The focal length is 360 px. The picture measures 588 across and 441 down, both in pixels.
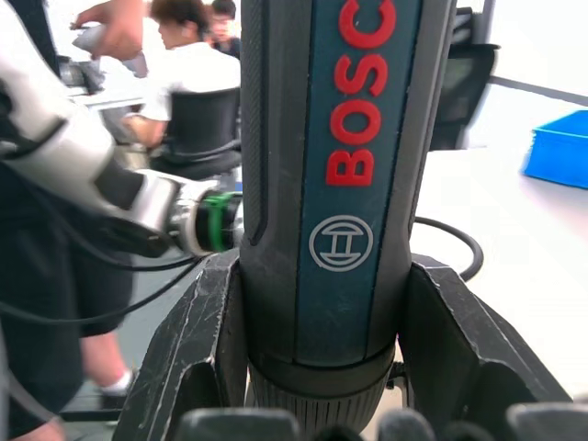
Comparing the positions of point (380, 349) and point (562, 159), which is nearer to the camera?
point (380, 349)

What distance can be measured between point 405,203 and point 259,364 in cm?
5.0

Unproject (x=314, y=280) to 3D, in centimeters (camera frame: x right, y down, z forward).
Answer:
(0.4, 1.2, 6.9)

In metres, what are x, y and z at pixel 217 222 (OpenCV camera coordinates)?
(-0.062, 0.005, 0.294)

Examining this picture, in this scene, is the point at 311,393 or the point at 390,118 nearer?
the point at 390,118

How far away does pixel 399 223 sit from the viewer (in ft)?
0.219

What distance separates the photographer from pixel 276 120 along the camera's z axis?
60 mm

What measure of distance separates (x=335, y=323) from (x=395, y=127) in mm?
40

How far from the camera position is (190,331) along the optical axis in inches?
2.41

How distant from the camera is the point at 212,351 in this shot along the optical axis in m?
0.057

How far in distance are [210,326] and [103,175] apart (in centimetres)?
26.2

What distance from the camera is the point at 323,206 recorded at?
0.063 metres

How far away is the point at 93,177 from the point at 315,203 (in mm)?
267

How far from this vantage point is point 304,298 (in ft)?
0.232

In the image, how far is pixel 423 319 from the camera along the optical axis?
0.241 ft

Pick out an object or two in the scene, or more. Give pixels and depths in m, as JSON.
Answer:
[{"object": "barrel", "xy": [338, 184], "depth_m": 0.061}]

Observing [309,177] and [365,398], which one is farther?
[365,398]

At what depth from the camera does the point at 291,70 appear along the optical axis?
5.8 cm
